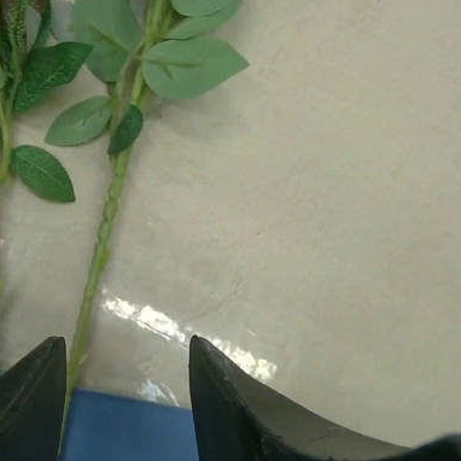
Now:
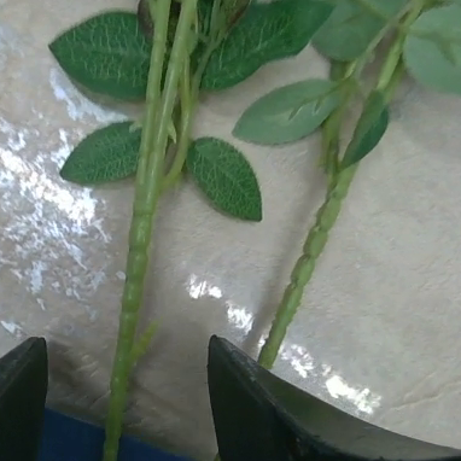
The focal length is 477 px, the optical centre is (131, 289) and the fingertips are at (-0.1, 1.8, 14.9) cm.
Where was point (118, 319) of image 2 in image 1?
out of view
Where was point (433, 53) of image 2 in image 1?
[160, 73]
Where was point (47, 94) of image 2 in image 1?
out of view
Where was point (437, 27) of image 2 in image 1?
[160, 55]
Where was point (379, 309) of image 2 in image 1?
[170, 252]
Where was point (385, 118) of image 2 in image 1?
[140, 120]
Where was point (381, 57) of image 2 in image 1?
[131, 78]
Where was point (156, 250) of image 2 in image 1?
out of view
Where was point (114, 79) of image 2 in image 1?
out of view
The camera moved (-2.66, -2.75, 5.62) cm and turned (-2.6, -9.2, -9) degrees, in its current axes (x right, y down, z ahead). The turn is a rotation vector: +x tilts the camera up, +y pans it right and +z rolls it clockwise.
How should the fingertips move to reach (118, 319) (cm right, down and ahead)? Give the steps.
In image 1: out of view, so can't triangulate
Depth by eye: about 15.8 cm
Right of the camera = (x - centre x) * depth / focal length = (118 - 131) * 15.8 / 477 = -0.4 cm
Down from the camera = (y - centre y) * depth / focal length = (319 - 289) * 15.8 / 477 = 1.0 cm
From the fingertips = (right, down, depth) - fingertips = (-0.4, 1.0, 15.8) - (-0.1, 1.8, 14.9) = (-0.3, -0.8, 0.9) cm
Would closing now pinch that exact spot? maybe
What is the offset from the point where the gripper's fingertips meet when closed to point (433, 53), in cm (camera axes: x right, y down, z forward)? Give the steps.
In image 1: (160, 73)
Lens distortion: small
With the camera's turn undone = (160, 73) rotated by (2.6, 9.2, 9) degrees = (277, 53)
Shift in x = 277 - 433 = -156 px
Pixels from centre = 277 - 131 = 146 px
Depth = (focal length * move right - pixels from centre * move ahead) / shift = (477 * (-2.66) - 146 * 5.62) / (-156) = (-1268.82 - 820.52) / (-156) = -2089.34 / (-156) = 13.4 cm
Right of the camera: about 8.6 cm
Down from the camera: about -6.8 cm
From the fingertips = (right, down, depth) - fingertips = (8.6, -6.8, 13.4) - (-0.1, 1.8, 14.9) = (8.7, -8.6, -1.5) cm
Would closing now pinch that exact spot? no
